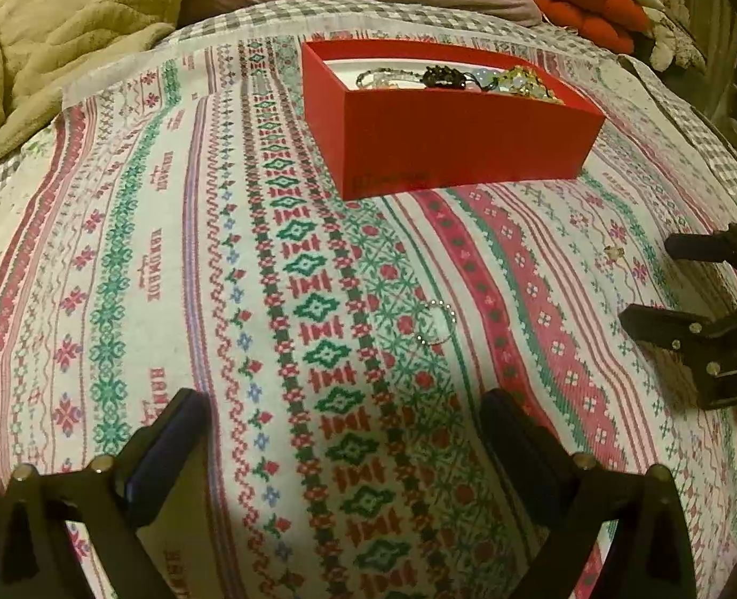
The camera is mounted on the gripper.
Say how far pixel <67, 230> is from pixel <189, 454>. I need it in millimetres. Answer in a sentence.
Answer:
The distance of pixel <67, 230> from pixel <189, 454> is about 174 millimetres.
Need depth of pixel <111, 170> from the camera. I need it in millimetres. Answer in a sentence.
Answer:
In this image, the depth of pixel <111, 170> is roughly 164 millimetres.
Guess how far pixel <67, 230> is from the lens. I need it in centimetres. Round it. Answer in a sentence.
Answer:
Along the camera's viewing axis, pixel <67, 230> is 14 centimetres out.
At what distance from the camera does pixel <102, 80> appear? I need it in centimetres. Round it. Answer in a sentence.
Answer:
The camera sees pixel <102, 80> at a depth of 20 centimetres.
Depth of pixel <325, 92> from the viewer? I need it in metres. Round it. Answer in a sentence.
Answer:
The camera sees pixel <325, 92> at a depth of 0.13 metres.
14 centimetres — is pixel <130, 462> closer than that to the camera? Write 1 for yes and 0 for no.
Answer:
1
